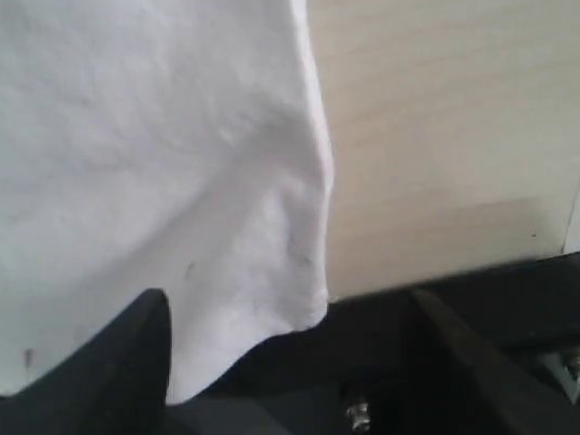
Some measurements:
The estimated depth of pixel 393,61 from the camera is 11.5 cm.
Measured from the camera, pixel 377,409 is 18.7 cm away.
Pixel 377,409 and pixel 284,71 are 12.6 cm apart.
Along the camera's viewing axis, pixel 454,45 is 11.6 cm out.
